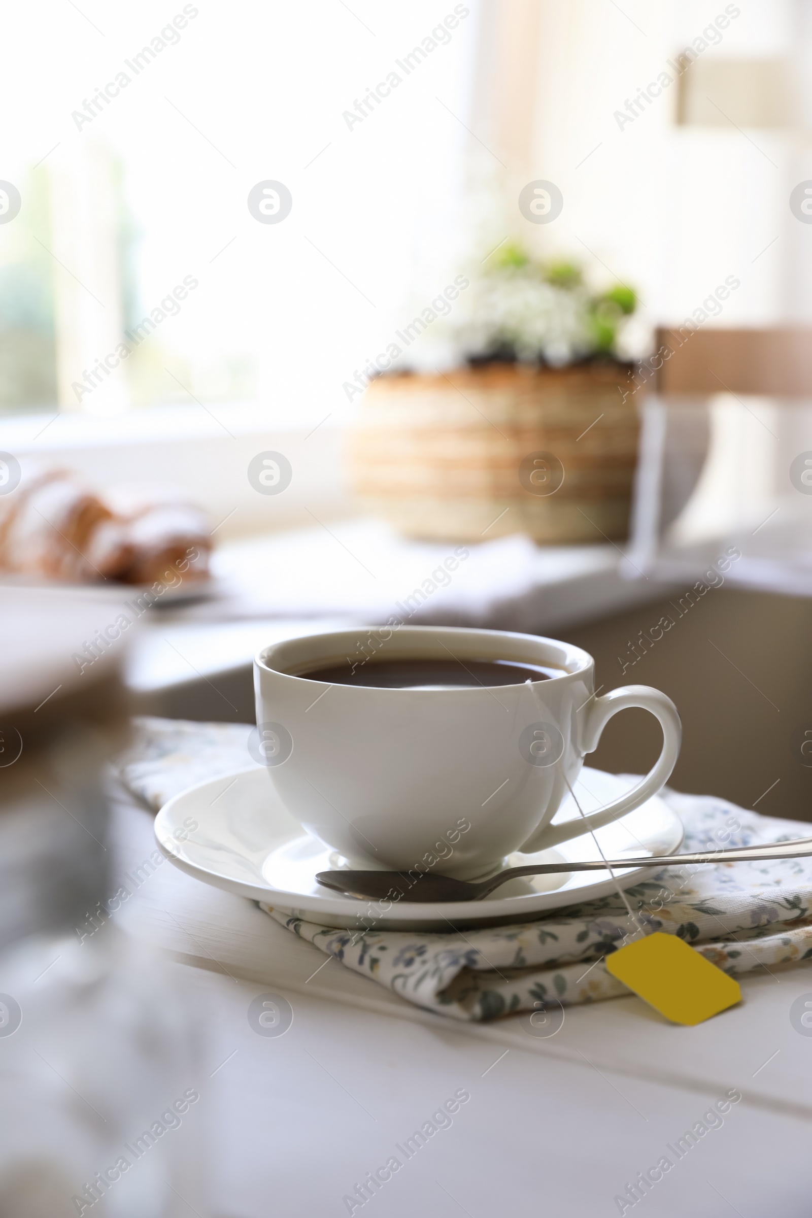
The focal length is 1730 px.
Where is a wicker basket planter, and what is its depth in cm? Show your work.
Position in the image: (498, 452)
Endpoints: (349, 452), (634, 452)
Span in the image = 634 − 349 = 285 px
True span ≈ 20.3 cm
Depth = focal length × true span / span in the image = 1730 × 20.3 / 285 = 123.2 cm
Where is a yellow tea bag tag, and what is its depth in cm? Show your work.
Position in the image: (673, 978)
Endpoints: (612, 953), (734, 1004)
Span in the image = √((734 − 612)² + (1004 − 953)²) = 132 px
True span ≈ 3.3 cm
Depth = focal length × true span / span in the image = 1730 × 3.3 / 132 = 43.2 cm
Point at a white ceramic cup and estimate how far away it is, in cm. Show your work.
Position in the image: (441, 747)
Endpoints: (255, 743), (675, 754)
Span in the image = √((675 − 255)² + (754 − 743)²) = 420 px
True span ≈ 11.3 cm
Depth = focal length × true span / span in the image = 1730 × 11.3 / 420 = 46.5 cm
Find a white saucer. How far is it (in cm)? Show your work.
Position in the image: (294, 857)
Endpoints: (162, 850), (673, 850)
Span in the image = 673 − 162 = 511 px
True span ≈ 14.5 cm
Depth = focal length × true span / span in the image = 1730 × 14.5 / 511 = 49.1 cm
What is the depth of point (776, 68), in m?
1.210
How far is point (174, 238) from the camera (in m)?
1.330
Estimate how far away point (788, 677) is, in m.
1.108
